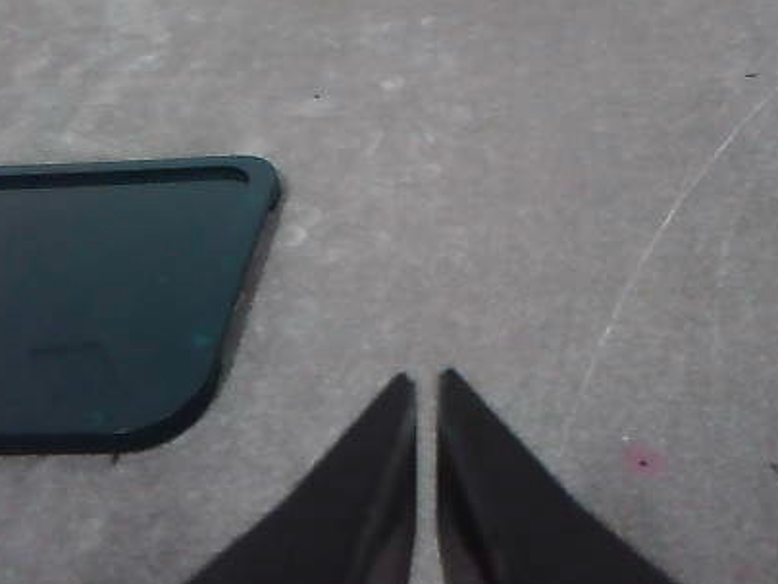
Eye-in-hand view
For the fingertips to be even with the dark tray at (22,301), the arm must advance 18.7 centimetres.
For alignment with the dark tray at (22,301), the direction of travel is left.
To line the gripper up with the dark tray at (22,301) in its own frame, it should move 15.1 centimetres to the left and 8.5 centimetres down.
